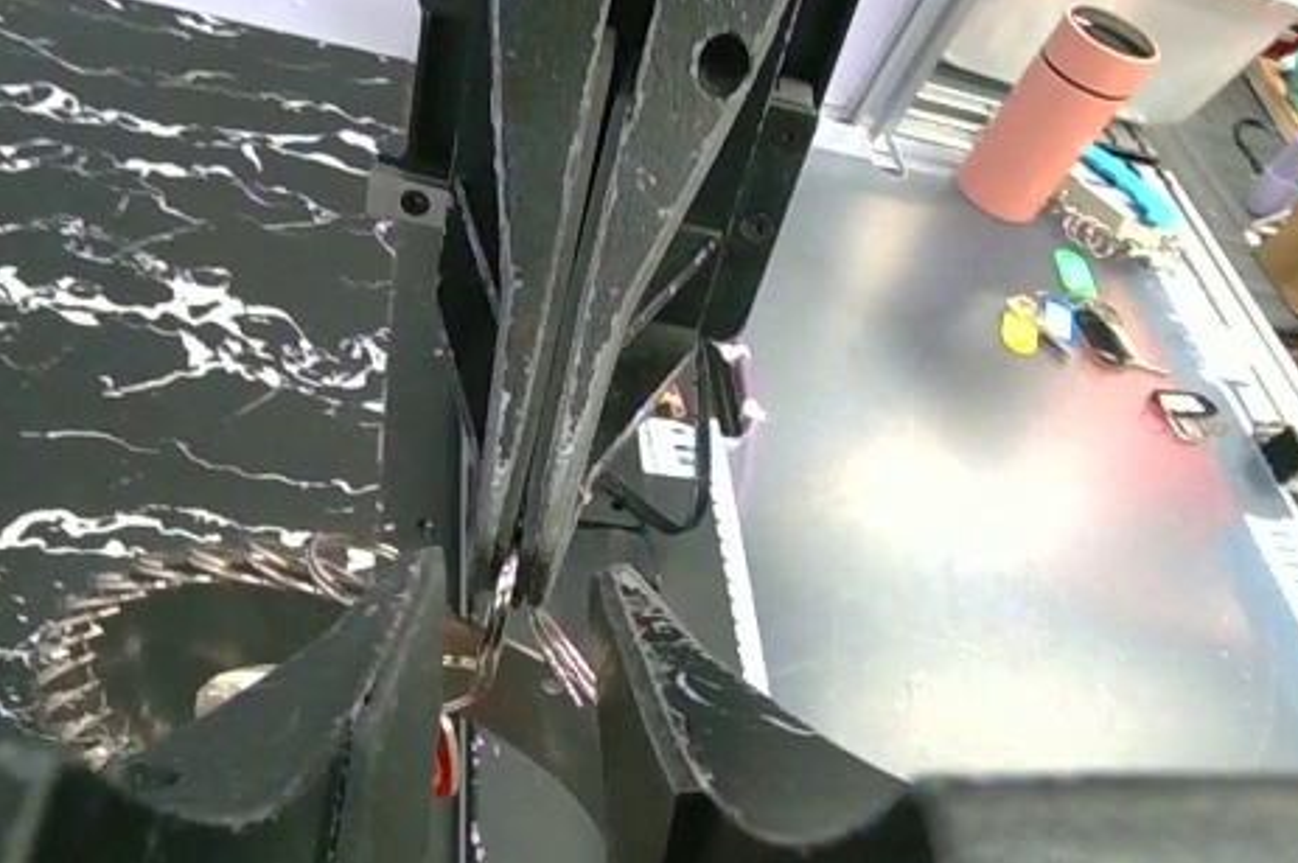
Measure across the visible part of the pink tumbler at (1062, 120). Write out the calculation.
Physical size ≈ 6.3 cm
Endpoints: (1015, 84), (1090, 142)
Size in the image = √((1090 − 1015)² + (142 − 84)²) = 95 px
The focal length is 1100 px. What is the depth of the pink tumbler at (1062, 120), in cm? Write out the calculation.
Depth = focal length × physical size ÷ size in the image = 1100 × 6.3 ÷ 95 = 72.9 cm
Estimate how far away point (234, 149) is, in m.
0.59
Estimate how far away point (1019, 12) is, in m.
0.83
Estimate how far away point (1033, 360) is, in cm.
67.4
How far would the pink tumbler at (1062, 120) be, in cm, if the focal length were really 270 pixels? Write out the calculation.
Depth = focal length × physical size ÷ size in the image = 270 × 6.3 ÷ 95 = 17.9 cm
